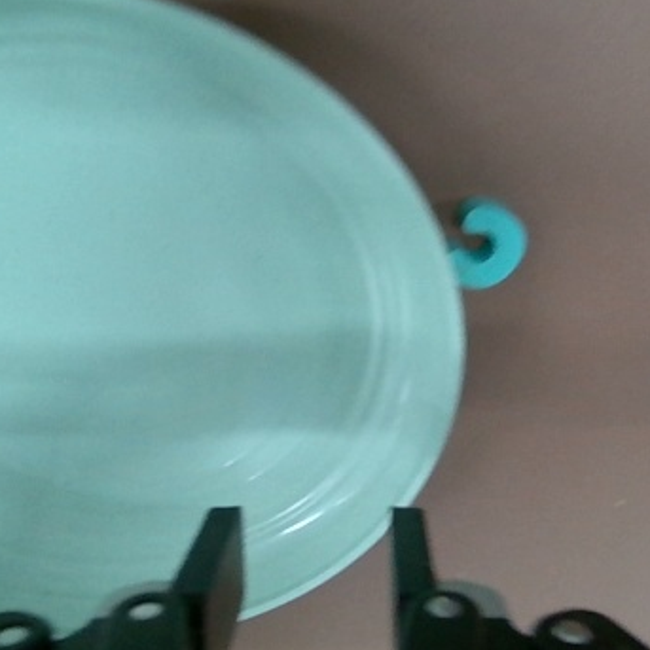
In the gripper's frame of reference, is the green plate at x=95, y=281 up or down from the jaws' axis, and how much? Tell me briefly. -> It's 56 millimeters up.
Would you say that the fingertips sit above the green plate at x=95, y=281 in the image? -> No.
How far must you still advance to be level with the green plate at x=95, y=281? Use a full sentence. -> The forward distance from the fingertips along the gripper's axis to the green plate at x=95, y=281 is 41 millimeters.
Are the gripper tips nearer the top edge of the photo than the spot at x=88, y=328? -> No.
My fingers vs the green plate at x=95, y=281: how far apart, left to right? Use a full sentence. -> In the left-right direction, the green plate at x=95, y=281 is displaced from the claw by 62 millimeters left.
